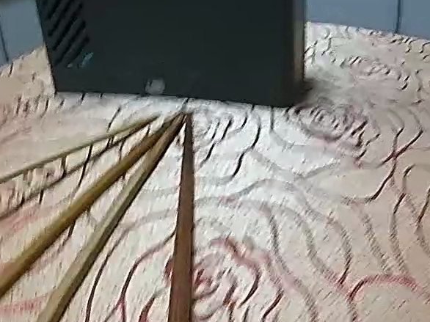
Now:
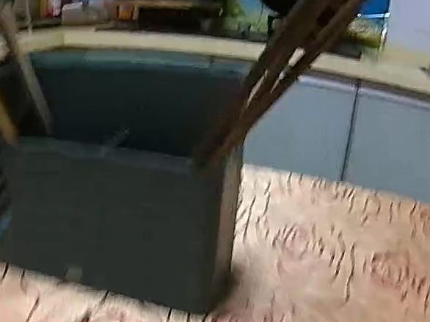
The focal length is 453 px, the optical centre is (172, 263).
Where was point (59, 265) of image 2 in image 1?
[139, 80]
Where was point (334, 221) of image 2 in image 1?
[395, 56]
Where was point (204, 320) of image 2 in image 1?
[287, 110]
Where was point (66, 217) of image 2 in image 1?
[145, 23]
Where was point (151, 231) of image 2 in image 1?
[230, 20]
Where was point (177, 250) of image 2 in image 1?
[257, 36]
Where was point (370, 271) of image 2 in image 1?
out of view
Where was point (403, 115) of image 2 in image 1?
out of view
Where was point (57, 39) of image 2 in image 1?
out of view
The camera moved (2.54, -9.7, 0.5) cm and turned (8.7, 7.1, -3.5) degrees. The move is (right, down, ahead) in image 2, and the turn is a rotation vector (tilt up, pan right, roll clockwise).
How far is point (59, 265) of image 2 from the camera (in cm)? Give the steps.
Match in image 1: (139, 80)
Lens distortion: too large to triangulate
Estimated depth ≈ 33.4 cm
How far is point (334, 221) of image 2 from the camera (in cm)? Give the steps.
Match in image 1: (395, 56)
Lens distortion: too large to triangulate
Estimated depth ≈ 44.9 cm
